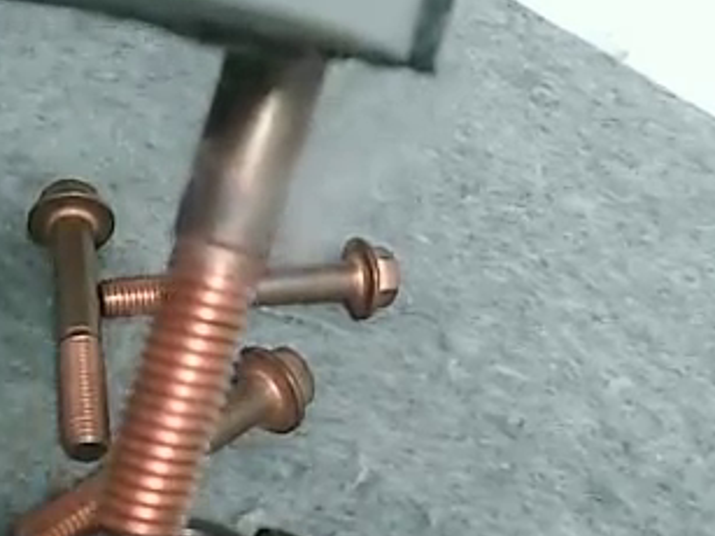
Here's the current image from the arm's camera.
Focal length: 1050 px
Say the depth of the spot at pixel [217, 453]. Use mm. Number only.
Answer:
219
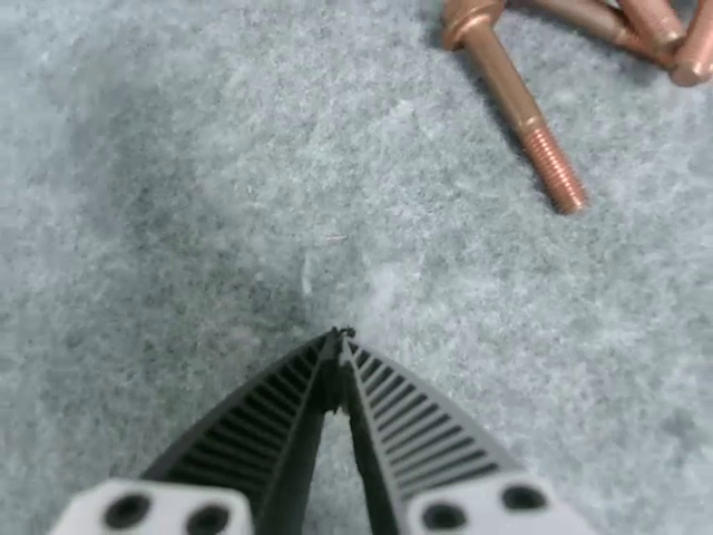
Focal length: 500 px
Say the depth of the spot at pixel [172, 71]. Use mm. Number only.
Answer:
187
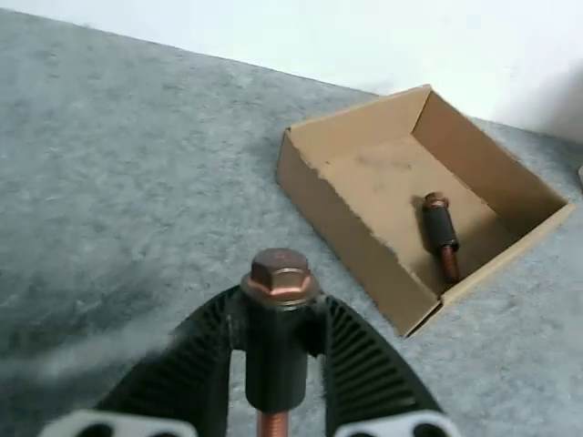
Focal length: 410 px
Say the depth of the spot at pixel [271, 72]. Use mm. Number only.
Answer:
403
